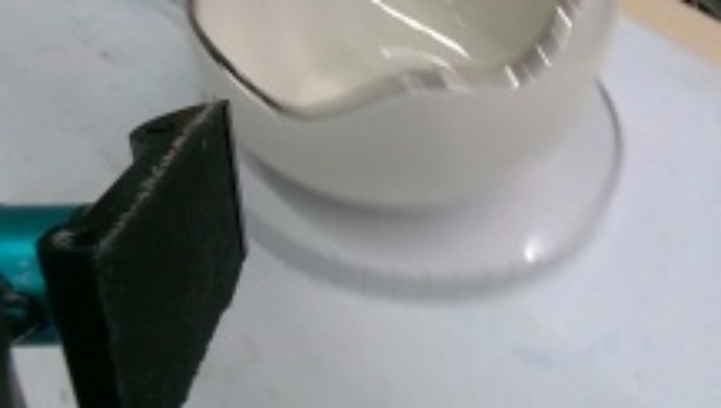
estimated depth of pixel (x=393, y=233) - 243 mm.
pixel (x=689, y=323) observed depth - 243 mm.
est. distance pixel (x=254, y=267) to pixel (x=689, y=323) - 151 mm.
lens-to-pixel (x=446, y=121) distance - 183 mm.
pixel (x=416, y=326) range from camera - 234 mm.
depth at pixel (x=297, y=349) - 227 mm.
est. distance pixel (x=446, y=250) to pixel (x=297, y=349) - 58 mm.
